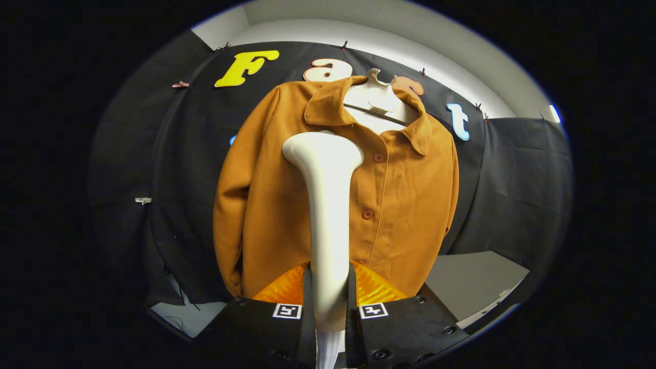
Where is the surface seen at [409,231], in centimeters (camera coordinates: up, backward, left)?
(-7.7, -25.7, -13.0)

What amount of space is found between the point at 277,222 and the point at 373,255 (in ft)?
0.534

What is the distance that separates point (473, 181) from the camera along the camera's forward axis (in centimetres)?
76.0

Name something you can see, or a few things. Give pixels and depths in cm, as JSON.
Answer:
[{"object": "jacket", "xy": [287, 205], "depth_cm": 22.6}, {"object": "garment steamer", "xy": [326, 205], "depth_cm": 12.3}]

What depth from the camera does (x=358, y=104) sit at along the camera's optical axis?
248 mm

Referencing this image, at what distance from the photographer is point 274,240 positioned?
8.84 inches

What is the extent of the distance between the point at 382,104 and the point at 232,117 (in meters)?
0.591

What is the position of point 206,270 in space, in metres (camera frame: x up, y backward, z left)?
(-0.445, -0.552, 0.618)

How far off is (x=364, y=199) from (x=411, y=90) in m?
0.810

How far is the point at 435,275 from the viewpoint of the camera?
29.4 cm

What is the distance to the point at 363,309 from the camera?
2.44 inches

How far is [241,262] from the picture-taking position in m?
0.237

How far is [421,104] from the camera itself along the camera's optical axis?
0.800ft

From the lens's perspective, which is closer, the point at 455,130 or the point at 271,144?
the point at 271,144

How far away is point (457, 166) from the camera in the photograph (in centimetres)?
28.3

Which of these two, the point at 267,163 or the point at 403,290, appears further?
the point at 403,290

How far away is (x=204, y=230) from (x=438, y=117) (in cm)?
128.3
